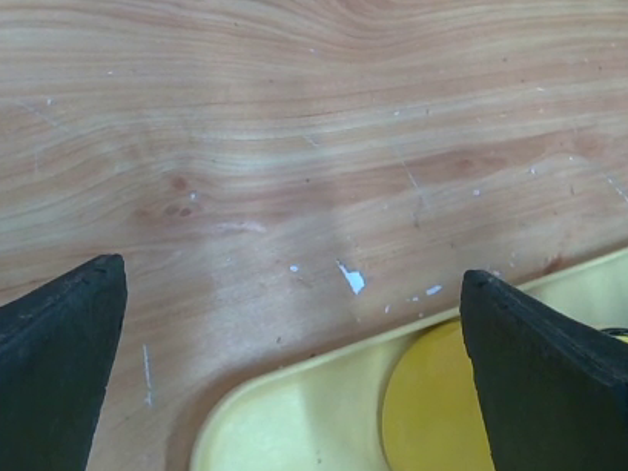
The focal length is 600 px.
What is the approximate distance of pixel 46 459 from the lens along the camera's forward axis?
0.104m

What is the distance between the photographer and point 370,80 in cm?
27.3

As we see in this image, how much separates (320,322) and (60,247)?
107mm

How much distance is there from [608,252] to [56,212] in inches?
11.00

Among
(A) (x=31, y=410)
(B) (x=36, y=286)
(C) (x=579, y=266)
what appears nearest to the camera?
(A) (x=31, y=410)

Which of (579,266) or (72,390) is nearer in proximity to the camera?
(72,390)

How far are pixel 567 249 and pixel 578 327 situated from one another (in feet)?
0.753

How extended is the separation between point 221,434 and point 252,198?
9.2cm

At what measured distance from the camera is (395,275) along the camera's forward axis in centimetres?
27.1

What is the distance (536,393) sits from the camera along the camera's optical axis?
0.103 m

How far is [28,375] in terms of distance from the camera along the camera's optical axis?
96 millimetres

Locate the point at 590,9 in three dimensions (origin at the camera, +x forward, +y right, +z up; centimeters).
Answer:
(34.1, 15.9, 13.0)

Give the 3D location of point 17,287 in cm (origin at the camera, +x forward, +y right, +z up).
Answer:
(20.4, -10.3, -1.8)

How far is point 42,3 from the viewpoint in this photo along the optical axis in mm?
214

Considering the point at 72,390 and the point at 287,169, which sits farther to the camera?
the point at 287,169

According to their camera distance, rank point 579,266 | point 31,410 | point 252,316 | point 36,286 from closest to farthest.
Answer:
point 31,410 → point 36,286 → point 252,316 → point 579,266

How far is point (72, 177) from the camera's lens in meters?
0.215

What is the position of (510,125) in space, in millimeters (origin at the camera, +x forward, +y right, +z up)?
(307, 100, 57)

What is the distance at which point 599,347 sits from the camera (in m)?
0.095

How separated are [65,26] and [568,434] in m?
0.211

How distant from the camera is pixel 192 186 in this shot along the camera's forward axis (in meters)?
0.234

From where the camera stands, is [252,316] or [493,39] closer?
[252,316]

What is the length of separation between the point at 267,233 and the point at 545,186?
157 mm
